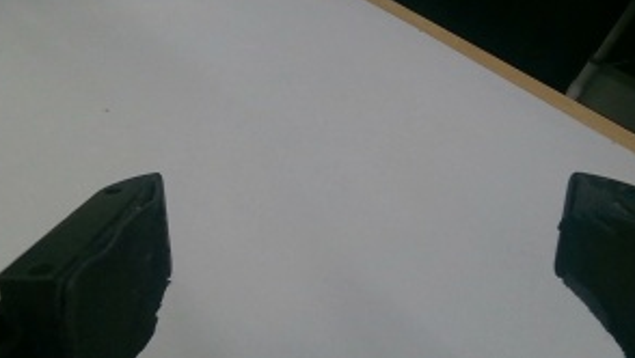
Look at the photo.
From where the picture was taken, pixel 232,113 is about 27.5cm away.
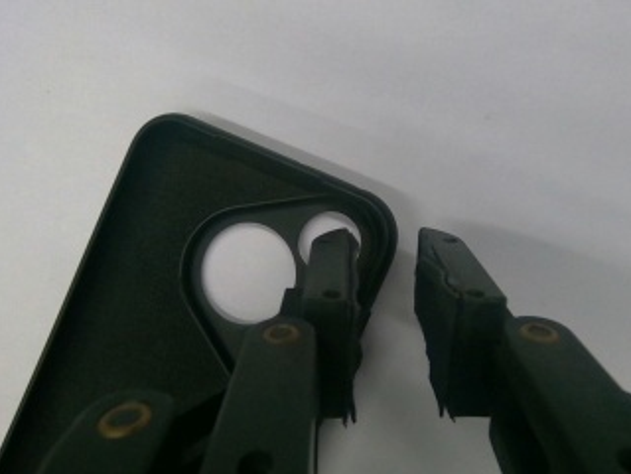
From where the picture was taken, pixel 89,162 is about 13.9cm away.
